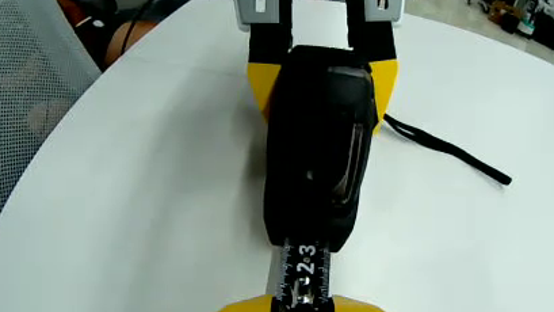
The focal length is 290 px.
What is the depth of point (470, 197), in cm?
18.7
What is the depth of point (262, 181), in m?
0.183
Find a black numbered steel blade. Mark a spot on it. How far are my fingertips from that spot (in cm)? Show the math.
Where the fingertips would meet: at (318, 293), depth ≈ 12.5 cm
Black numbered steel blade: at (304, 289), depth ≈ 11.7 cm
Forward = object depth − fingertip depth = 11.7 − 12.5 = -0.8 cm
Right of the fingertips ≈ -0.6 cm
Down from the fingertips ≈ -0.6 cm
Straight-line distance = √(forward² + right² + down²) = √((-0.8)² + (-0.6)² + (-0.6)²) = 1.2 cm
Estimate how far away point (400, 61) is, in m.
0.313
